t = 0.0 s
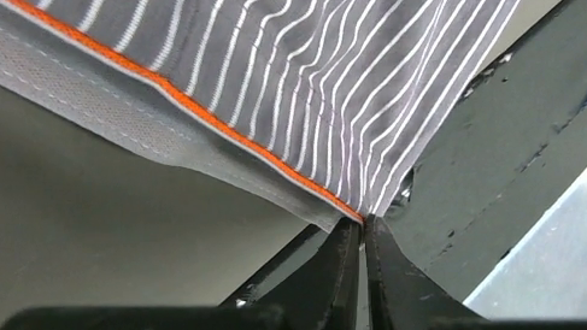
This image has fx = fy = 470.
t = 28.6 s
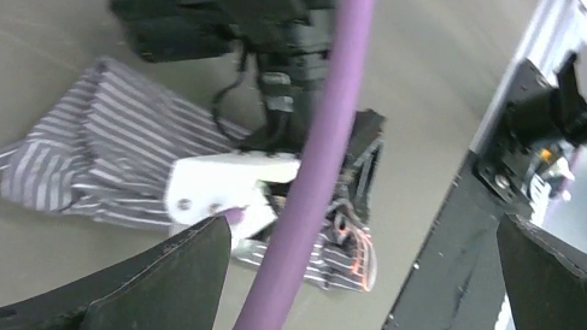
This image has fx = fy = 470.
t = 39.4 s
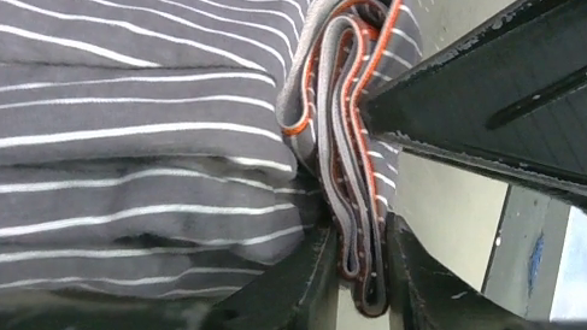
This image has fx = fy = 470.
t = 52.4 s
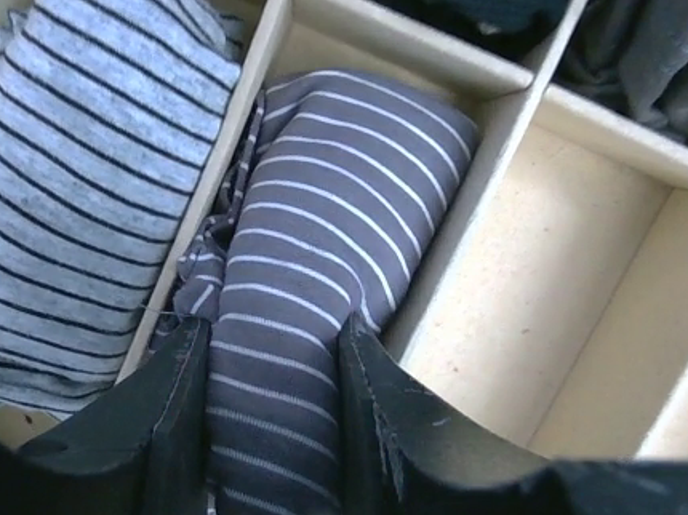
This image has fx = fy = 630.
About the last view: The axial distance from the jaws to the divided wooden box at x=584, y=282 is 2.6 centimetres.
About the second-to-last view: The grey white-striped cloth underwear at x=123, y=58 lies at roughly 10.0 centimetres from the camera.
